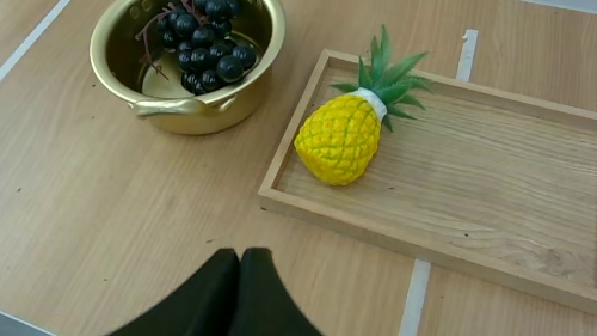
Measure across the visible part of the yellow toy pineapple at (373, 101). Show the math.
Real size ≈ 12.6 cm
Edges: (314, 175), (411, 56)
Size in pixels = sqrt((411 - 314)^2 + (175 - 56)^2) = 154 px
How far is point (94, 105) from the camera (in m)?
0.445
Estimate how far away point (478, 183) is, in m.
0.367
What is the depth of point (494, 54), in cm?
44.8
